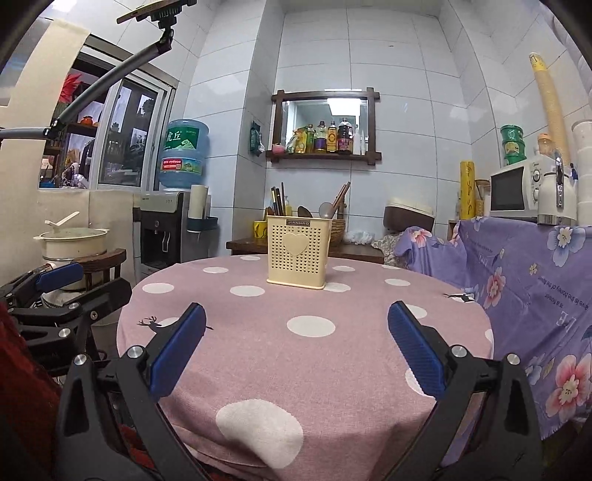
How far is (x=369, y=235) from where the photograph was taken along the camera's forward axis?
1359mm

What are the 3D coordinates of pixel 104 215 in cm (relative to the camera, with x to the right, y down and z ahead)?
(-96.7, -12.1, 83.8)

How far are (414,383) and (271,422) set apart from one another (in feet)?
0.480

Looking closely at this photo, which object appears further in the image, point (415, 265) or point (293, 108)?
point (293, 108)

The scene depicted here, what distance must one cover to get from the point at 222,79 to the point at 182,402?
1627 millimetres

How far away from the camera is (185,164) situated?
1.047 meters

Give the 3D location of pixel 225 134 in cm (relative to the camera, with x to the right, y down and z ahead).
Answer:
(-41.9, -61.7, 119.1)

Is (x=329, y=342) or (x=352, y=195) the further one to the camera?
(x=352, y=195)

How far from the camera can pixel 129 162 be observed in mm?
1037

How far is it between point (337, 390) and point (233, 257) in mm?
651

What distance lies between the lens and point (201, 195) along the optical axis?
1.027 meters

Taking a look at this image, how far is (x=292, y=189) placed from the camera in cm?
153.2

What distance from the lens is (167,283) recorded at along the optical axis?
43.7 cm

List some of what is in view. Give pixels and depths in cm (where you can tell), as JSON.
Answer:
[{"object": "cream perforated utensil holder", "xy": [298, 252], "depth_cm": 49.6}, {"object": "round pink polka-dot table", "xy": [296, 351], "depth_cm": 24.8}, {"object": "purple floral-covered counter", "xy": [525, 266]}]

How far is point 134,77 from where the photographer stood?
0.802m

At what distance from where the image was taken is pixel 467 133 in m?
1.149

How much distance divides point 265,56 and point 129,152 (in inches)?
45.54

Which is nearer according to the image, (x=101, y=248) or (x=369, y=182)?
(x=101, y=248)
